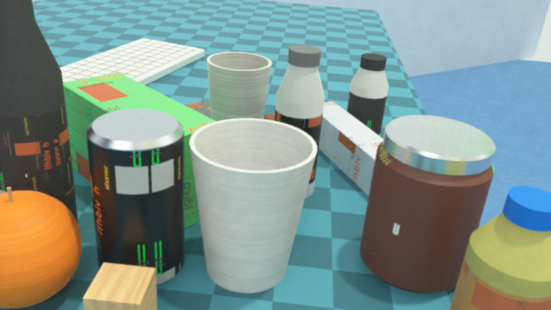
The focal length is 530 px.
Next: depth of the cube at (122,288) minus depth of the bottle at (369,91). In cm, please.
-27.9 cm
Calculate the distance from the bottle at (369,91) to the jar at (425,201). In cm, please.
26.9 cm
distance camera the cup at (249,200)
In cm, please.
35.5 cm
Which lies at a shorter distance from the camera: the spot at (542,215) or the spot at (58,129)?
the spot at (542,215)
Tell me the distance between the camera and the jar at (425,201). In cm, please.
37.7 cm
